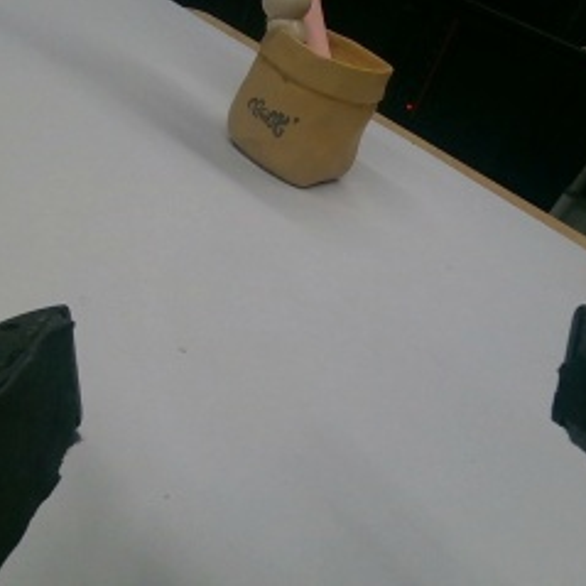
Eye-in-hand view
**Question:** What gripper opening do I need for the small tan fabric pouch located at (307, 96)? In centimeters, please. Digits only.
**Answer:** 7.7

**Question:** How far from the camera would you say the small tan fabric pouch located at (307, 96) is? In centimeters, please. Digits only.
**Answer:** 29.7

